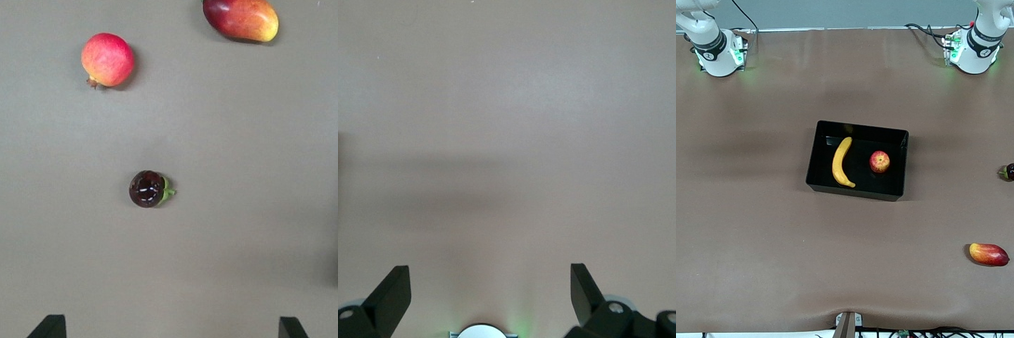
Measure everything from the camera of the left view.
gap fingertips the dark fruit @ (147, 188):
430 mm
